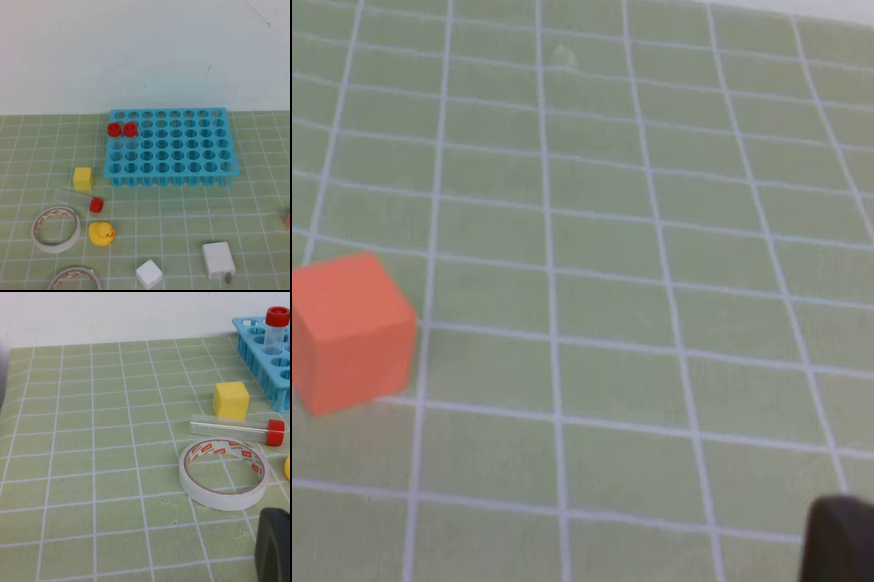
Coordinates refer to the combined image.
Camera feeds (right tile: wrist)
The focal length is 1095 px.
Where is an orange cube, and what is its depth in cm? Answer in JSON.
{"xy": [343, 332], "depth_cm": 34.5}
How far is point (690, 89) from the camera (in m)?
0.557
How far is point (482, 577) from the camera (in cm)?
32.5
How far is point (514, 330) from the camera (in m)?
0.406
